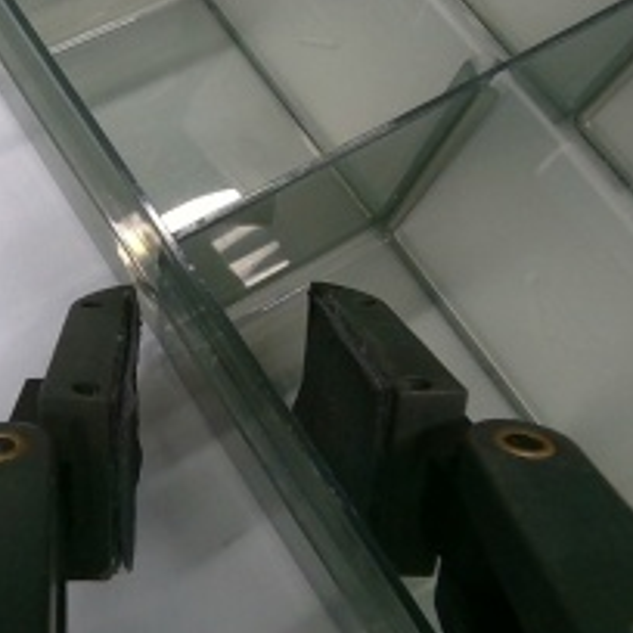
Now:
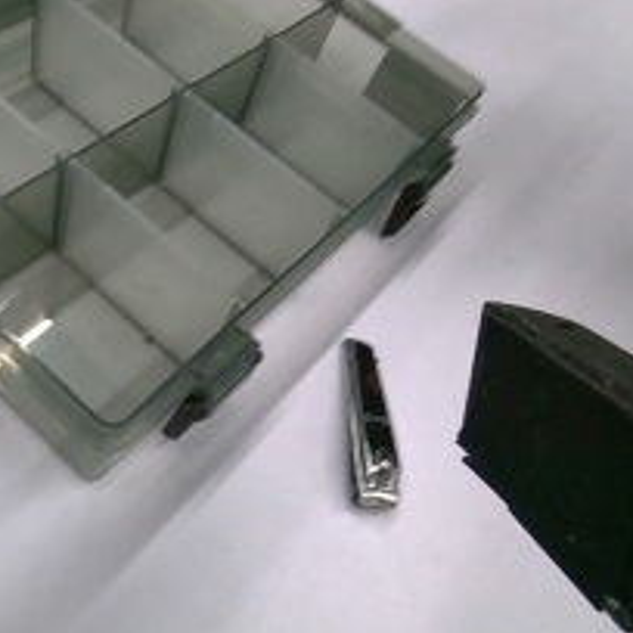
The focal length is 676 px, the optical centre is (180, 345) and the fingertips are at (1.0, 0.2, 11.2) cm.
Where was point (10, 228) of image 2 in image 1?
[332, 195]
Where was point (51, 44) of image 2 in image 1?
out of view
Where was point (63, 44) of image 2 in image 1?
out of view
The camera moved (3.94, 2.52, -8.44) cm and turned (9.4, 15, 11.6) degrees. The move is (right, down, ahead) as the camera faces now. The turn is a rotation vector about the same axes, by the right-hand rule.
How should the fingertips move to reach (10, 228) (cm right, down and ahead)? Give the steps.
In image 1: (332, 195)
Lens distortion: small
With the camera's turn undone = (332, 195) rotated by (-9.4, -15, -11.6) degrees = (131, 301)
Parallax in x = 131 − 10 = 121 px
Pixels from centre = 131 − 180 = -49 px
Depth = (focal length × move right − pixels from centre × move ahead) ÷ parallax = (676 × 3.94 − (-49) × (-8.44)) ÷ 121 = (2663.44 − 413.56) ÷ 121 = 2249.88 ÷ 121 = 18.6 cm
Right of the camera = (x − centre x) × depth ÷ focal length = (10 − 180) × 18.6 ÷ 676 = -4.7 cm
Down from the camera = (y − centre y) × depth ÷ focal length = (228 − 345) × 18.6 ÷ 676 = -3.2 cm
Offset = (right, down, depth) − fingertips = (-4.7, -3.2, 18.6) − (1.0, 0.2, 11.2) = (-5.7, -3.4, 7.4) cm
Would closing now pinch that exact spot? no
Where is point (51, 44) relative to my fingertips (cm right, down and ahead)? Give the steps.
In image 1: out of view, so can't triangulate
Depth ≈ 23.1 cm
Right of the camera = (x − centre x) × depth ÷ focal length = (51 − 180) × 23.1 ÷ 676 = -4.4 cm
Down from the camera = (y − centre y) × depth ÷ focal length = (44 − 345) × 23.1 ÷ 676 = -10.3 cm
Offset = (right, down, depth) − fingertips = (-4.4, -10.3, 23.1) − (1.0, 0.2, 11.2) = (-5.4, -10.5, 11.9) cm
Would closing now pinch that exact spot? no
